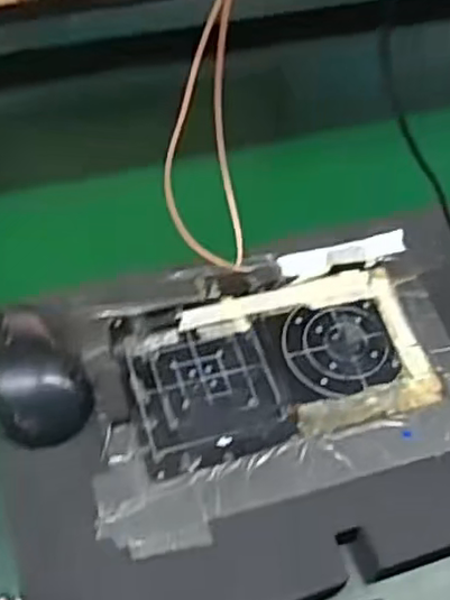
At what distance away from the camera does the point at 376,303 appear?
530 millimetres

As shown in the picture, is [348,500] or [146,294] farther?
[146,294]

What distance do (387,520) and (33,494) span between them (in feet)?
0.728

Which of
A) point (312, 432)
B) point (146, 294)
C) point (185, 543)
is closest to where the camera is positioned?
point (185, 543)

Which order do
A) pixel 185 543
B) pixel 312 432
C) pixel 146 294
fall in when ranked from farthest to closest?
1. pixel 146 294
2. pixel 312 432
3. pixel 185 543

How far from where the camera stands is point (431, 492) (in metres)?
0.450

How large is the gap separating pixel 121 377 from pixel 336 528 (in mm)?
174

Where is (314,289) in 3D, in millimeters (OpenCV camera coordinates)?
(68, -7, 536)

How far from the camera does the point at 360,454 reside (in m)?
0.458

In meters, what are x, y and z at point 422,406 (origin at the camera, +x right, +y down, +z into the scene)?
(0.135, 0.073, 0.479)

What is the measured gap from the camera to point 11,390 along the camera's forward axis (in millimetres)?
459

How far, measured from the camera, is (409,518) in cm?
44.3

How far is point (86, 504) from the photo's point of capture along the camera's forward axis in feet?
1.431

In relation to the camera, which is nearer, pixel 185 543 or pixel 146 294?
pixel 185 543

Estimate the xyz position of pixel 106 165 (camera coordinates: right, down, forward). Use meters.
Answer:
(-0.136, -0.153, 0.843)

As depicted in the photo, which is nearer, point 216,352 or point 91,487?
point 91,487

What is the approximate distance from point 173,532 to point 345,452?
0.397ft

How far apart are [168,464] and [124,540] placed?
55mm

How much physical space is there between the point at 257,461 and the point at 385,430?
8.9 centimetres

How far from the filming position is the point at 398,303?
1.737 feet

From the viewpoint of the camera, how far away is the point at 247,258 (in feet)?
1.827

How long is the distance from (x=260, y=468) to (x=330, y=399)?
0.229 ft

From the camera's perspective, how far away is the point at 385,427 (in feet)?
1.543
